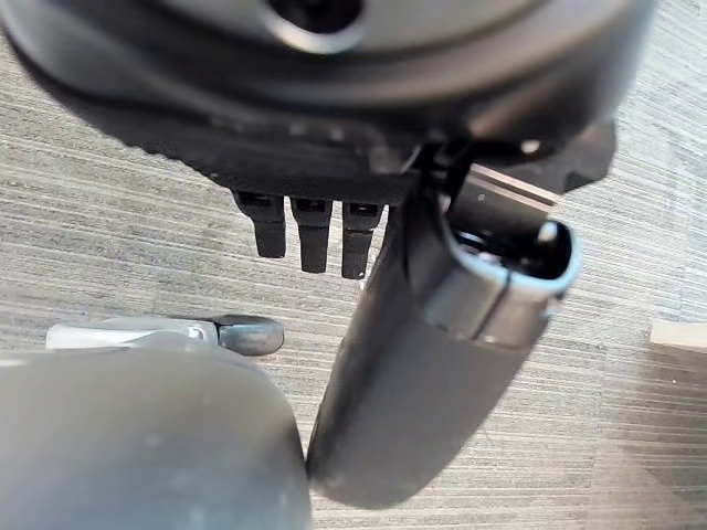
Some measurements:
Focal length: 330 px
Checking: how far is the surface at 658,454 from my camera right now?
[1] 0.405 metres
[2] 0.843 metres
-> [2]
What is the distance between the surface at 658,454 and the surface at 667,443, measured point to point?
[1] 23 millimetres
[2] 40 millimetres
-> [2]
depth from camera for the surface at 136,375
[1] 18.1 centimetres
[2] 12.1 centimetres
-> [2]
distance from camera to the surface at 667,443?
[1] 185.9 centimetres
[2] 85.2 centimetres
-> [2]
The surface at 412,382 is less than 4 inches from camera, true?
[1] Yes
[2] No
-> [1]
